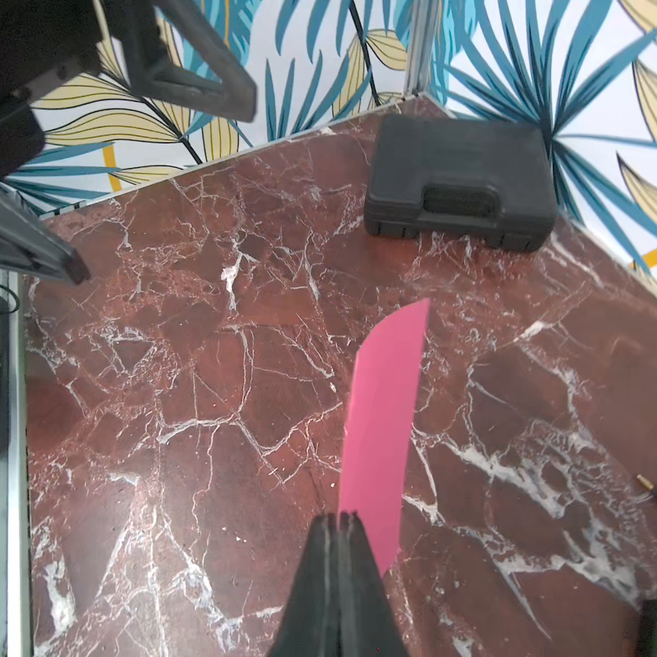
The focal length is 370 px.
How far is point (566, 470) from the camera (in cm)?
35.0
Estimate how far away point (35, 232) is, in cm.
10.3
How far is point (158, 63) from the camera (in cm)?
17.2
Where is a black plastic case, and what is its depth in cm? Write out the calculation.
Position in the image: (460, 176)
Endpoints: (371, 171), (552, 191)
Size in pixels = √((552 − 371)² + (191 − 171)²) = 182 px
True size ≈ 22.4 cm
Depth = focal length × true size ÷ size in pixels = 370 × 22.4 ÷ 182 = 45.5 cm
